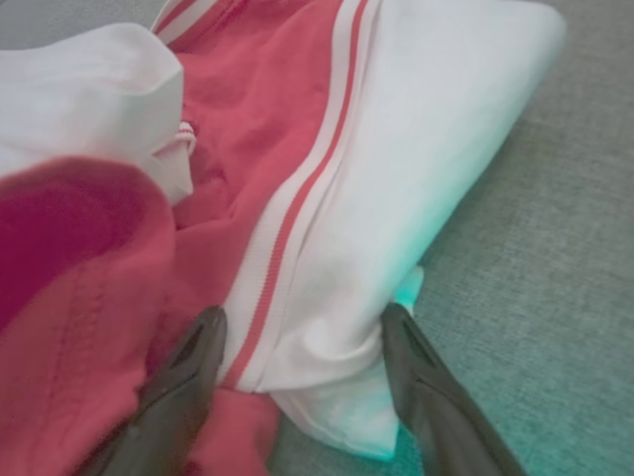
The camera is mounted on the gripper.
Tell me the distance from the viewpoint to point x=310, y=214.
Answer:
0.106 metres
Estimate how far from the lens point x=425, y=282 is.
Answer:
0.112 metres
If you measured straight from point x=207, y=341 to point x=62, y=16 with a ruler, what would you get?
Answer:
0.311 metres
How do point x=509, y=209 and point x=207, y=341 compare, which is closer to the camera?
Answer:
point x=207, y=341
